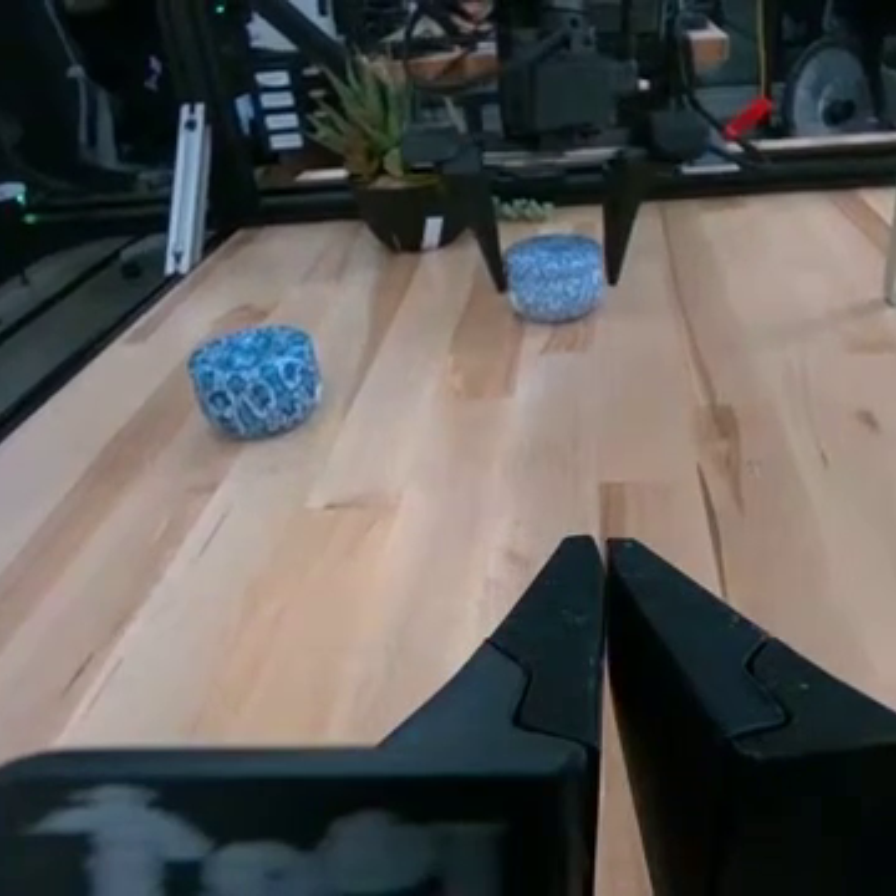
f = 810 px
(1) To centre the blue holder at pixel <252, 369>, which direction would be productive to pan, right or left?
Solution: Left.
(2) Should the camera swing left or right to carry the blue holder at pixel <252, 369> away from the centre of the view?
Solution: Right.
